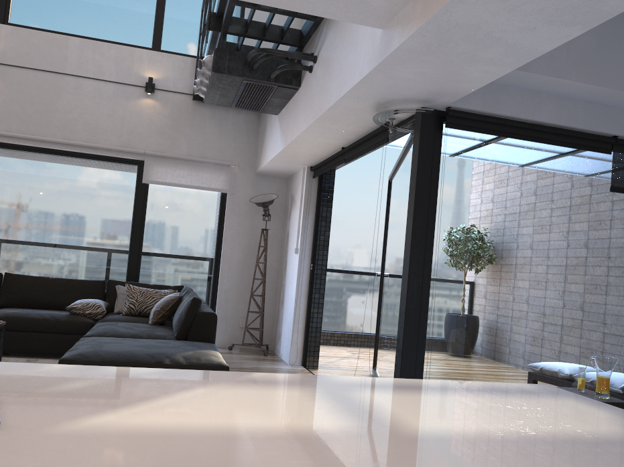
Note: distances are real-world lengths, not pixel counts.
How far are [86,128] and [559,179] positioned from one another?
196 inches

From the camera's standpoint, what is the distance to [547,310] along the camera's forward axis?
12.8 ft

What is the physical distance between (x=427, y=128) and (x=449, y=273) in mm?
915

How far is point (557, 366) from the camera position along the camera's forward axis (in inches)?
153

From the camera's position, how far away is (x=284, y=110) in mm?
5508

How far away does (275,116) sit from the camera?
5.99 meters

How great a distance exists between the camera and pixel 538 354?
3865 millimetres

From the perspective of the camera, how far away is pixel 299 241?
6.13m

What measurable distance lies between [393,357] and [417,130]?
1.64 metres

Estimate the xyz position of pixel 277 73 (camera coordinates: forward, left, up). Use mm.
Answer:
(4648, 270, 1247)

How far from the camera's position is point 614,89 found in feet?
11.7

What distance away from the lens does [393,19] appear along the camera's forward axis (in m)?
2.86

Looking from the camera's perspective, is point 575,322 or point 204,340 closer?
point 575,322

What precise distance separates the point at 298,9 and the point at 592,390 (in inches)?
122

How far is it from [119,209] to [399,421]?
20.0 feet

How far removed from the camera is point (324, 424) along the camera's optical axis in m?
1.06

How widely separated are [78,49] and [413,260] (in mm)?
4875

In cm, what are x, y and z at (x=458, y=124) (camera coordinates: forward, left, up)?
(367, -90, 68)

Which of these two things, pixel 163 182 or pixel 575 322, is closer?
pixel 575 322

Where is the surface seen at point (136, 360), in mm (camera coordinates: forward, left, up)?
(3586, 1056, -765)

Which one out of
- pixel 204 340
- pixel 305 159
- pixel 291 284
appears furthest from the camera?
pixel 291 284

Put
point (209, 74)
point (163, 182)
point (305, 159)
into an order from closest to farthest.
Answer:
point (209, 74) < point (305, 159) < point (163, 182)

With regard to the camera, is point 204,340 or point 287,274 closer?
point 204,340
